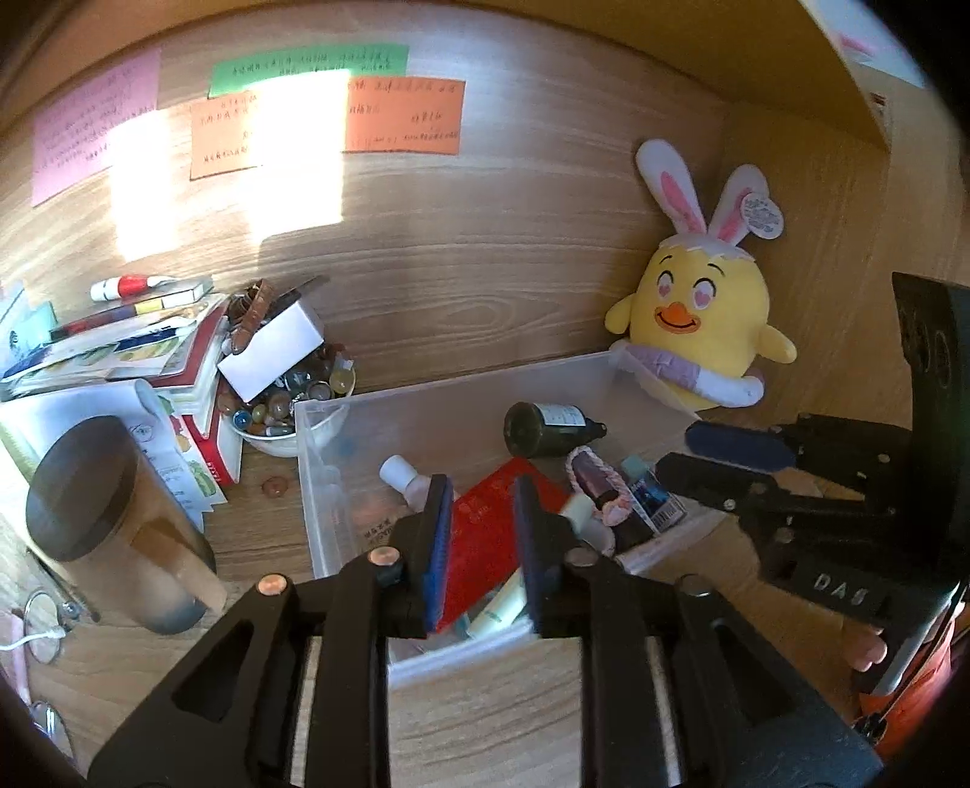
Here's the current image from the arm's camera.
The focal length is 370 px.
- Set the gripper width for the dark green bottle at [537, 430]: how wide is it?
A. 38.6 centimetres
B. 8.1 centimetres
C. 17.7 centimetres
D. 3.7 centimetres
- D
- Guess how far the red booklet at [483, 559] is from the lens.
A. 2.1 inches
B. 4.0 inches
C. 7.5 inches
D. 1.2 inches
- C
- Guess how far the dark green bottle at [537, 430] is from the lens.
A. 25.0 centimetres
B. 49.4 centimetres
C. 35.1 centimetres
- A
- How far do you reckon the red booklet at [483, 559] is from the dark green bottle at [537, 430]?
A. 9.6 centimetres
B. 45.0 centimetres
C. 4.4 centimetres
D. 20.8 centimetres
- A
